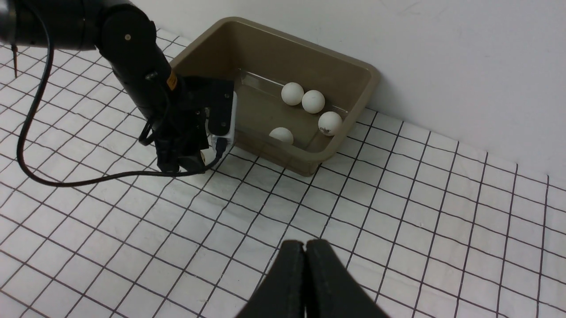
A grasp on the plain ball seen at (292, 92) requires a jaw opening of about 4 cm.
